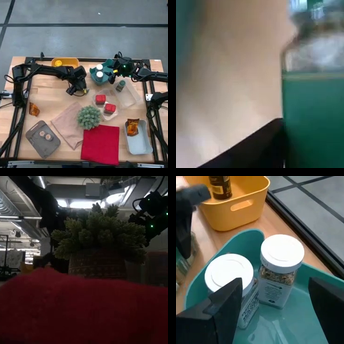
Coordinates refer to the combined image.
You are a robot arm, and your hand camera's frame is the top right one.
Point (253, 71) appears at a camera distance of 155 millimetres.
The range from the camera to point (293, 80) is 91 millimetres.
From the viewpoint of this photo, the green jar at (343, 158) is 85 millimetres away.
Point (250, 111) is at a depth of 155 millimetres.
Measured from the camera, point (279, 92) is 146 millimetres away.
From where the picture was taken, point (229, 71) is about 163 millimetres away.
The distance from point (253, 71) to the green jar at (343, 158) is 82 millimetres.
